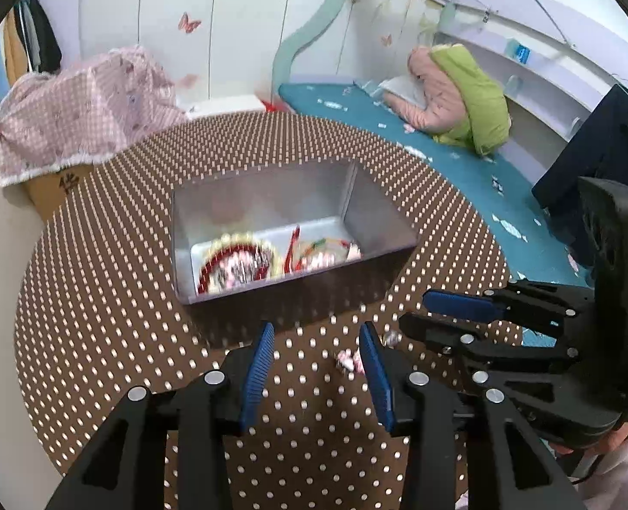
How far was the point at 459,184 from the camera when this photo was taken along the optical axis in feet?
2.963

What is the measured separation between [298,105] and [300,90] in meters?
0.229

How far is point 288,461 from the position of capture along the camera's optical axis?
0.122 meters

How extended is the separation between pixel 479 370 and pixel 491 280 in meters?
0.189

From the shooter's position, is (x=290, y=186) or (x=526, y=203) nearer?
(x=290, y=186)

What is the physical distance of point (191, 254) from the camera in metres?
0.202

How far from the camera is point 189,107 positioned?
1159 mm

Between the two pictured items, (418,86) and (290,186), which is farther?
(418,86)

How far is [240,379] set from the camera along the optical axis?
0.251ft

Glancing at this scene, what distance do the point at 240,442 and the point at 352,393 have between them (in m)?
0.079

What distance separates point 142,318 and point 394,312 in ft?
0.644

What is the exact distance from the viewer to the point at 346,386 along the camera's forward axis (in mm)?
158

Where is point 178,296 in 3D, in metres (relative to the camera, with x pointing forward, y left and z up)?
(0.110, 0.063, -0.019)

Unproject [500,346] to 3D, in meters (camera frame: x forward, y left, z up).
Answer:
(0.095, -0.087, -0.042)

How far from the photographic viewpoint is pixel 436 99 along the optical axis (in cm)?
102.6

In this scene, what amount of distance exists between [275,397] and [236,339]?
0.045 m

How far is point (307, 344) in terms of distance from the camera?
0.572 ft

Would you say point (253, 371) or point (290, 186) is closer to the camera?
point (253, 371)

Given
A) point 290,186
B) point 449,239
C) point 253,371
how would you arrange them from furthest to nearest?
point 449,239, point 290,186, point 253,371

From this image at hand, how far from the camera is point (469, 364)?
0.311 ft

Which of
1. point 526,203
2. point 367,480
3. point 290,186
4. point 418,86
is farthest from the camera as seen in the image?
point 418,86

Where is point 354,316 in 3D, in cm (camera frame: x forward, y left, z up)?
(19.3, -3.0, -4.6)

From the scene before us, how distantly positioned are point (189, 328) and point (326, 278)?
107mm
